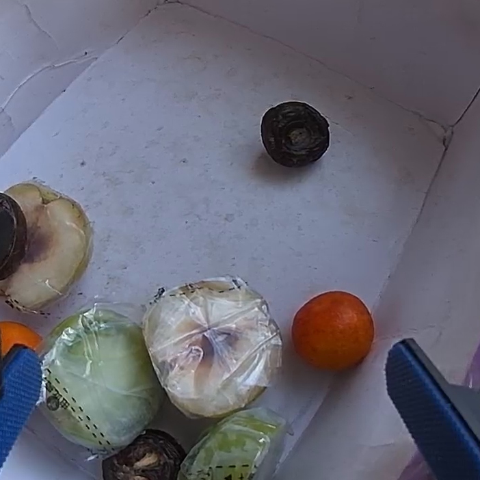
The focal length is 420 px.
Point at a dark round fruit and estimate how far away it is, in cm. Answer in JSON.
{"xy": [293, 130], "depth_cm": 22.6}
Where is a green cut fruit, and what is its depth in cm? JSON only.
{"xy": [221, 475], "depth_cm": 14.6}
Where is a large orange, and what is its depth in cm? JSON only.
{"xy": [331, 327], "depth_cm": 17.8}
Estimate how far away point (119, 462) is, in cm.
16.6
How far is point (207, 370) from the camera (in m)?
0.174
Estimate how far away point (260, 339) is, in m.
0.186
